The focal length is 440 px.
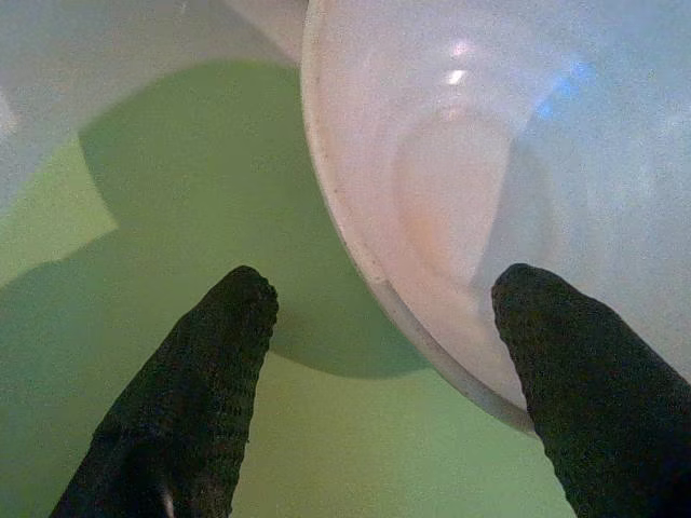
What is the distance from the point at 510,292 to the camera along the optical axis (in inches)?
3.73

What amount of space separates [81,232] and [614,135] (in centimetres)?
16.5

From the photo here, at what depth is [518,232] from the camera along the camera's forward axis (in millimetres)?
139

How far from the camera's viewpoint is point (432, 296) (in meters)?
0.119

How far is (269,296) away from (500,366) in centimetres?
5.8

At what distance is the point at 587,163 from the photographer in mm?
149

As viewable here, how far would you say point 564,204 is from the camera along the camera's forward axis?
0.481ft

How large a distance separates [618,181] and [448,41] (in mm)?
75

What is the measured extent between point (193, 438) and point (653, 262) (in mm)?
146

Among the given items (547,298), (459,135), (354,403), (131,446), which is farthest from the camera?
(459,135)

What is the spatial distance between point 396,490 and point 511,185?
98 millimetres

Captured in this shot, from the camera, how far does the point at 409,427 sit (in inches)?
4.30

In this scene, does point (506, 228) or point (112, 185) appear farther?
point (506, 228)

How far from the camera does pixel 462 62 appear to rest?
5.41 inches

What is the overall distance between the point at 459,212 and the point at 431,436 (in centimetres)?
6.5

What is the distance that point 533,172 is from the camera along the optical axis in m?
0.146

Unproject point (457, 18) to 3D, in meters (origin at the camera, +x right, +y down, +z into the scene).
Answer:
(0.032, -0.073, 0.130)

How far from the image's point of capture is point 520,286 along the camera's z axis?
93 mm

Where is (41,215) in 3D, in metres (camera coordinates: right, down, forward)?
(-0.073, -0.011, 0.102)

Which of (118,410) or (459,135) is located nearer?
(118,410)

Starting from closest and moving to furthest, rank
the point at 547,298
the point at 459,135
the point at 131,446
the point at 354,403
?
the point at 131,446, the point at 547,298, the point at 354,403, the point at 459,135

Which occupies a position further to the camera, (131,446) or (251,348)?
(251,348)

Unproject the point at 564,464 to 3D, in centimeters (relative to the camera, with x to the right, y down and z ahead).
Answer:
(3.6, 3.4, 7.2)
